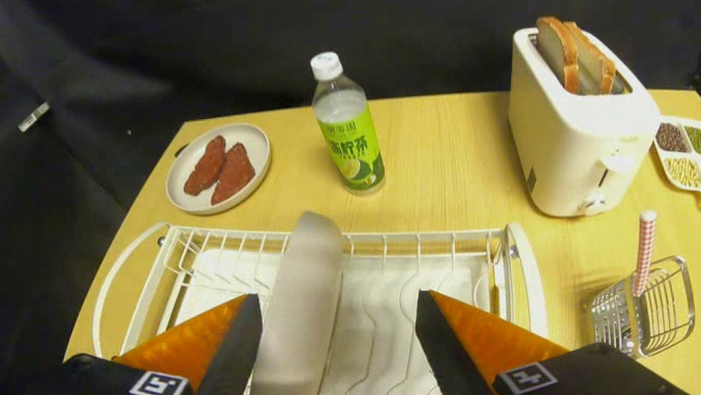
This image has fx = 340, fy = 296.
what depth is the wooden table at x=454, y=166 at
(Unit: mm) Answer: 451 millimeters
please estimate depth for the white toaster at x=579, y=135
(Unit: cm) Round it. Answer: 25 centimeters
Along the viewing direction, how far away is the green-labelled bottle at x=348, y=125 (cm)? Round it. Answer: 35 centimeters
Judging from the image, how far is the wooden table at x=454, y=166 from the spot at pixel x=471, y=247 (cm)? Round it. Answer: 15 centimeters
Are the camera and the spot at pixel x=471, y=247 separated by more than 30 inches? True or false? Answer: false
